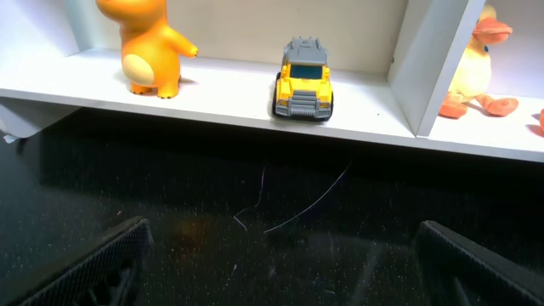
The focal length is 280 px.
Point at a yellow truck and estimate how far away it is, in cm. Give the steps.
Position in the image: (303, 99)
Edges: (277, 75), (329, 80)
Size in pixels = √((329 − 277)² + (80 − 75)²) = 52 px
Real size ≈ 5.3 cm
Distance from the camera = focal length × real size / size in pixels = 280 × 5.3 / 52 = 28.5 cm
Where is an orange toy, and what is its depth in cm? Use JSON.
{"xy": [154, 43], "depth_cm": 30.0}
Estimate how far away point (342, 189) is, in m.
0.353
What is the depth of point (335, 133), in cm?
29.7
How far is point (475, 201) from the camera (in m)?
0.344
